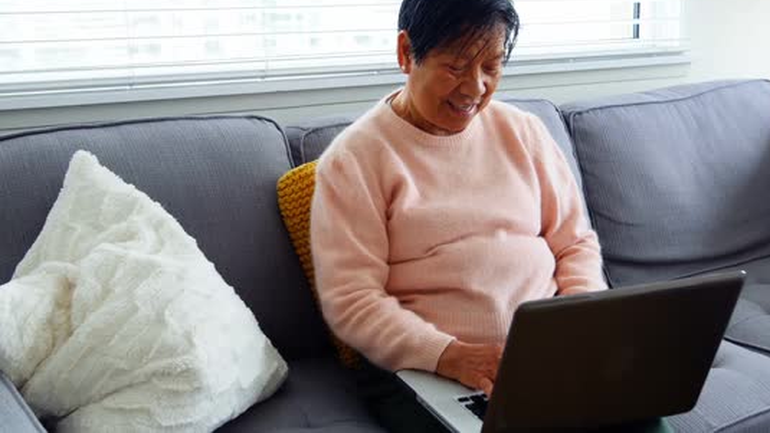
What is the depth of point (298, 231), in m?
1.731
